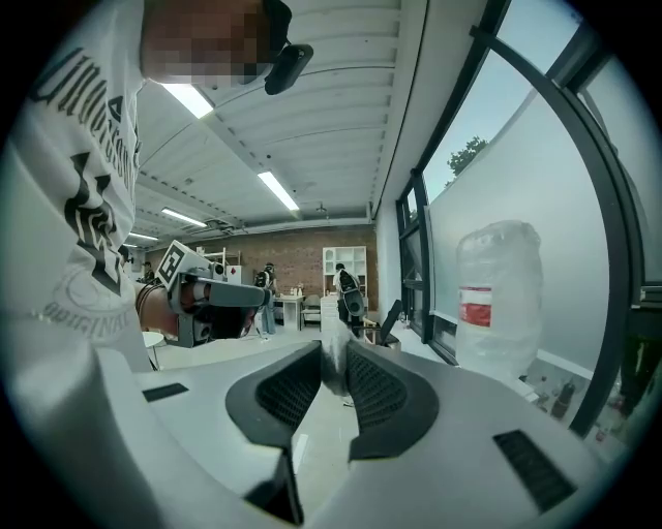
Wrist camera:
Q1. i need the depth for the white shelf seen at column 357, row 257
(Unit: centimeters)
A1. 372

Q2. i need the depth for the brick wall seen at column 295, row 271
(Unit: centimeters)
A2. 398

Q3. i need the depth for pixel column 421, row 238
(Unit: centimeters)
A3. 174

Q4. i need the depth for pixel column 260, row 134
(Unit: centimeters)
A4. 145

